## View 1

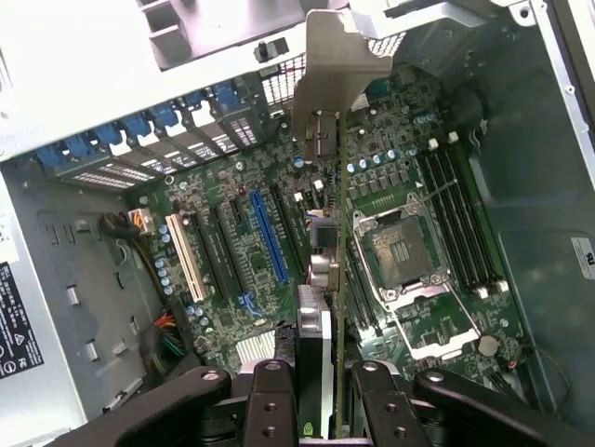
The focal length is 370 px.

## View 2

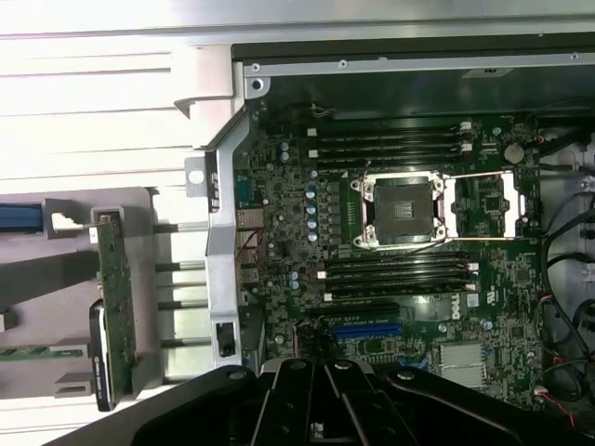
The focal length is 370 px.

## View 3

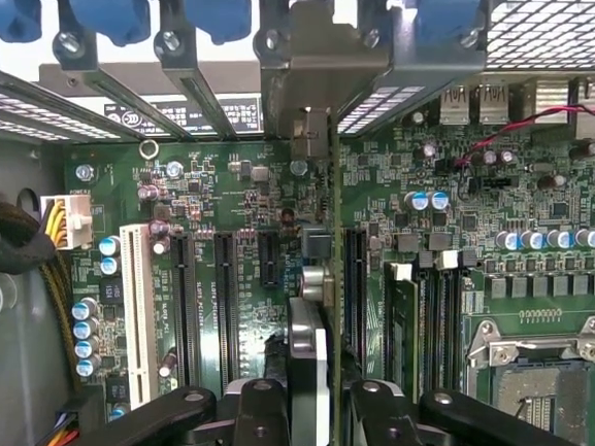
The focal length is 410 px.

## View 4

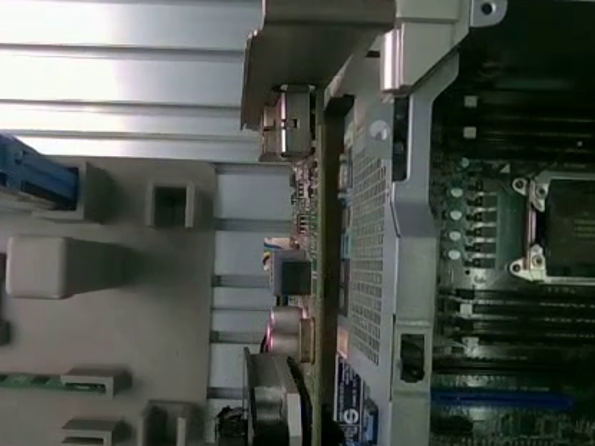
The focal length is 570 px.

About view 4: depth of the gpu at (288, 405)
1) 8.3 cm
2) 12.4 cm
2)
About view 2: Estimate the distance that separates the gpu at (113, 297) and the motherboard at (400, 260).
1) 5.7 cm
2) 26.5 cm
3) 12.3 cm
2)
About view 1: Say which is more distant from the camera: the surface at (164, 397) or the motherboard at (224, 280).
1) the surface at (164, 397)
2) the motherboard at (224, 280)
2)
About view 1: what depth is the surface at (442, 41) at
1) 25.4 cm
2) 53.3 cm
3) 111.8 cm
1)
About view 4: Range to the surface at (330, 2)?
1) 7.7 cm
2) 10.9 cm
2)
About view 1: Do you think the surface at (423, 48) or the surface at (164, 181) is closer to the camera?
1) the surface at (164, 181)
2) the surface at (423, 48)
2)
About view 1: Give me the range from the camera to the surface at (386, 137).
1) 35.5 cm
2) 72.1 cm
1)
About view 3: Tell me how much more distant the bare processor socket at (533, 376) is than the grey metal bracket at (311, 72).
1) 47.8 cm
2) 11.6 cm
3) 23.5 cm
2)
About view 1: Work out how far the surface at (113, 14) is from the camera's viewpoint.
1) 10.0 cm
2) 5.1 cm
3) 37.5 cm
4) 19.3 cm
3)
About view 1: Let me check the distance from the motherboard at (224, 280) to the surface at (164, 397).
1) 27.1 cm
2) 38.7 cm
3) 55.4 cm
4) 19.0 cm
1)
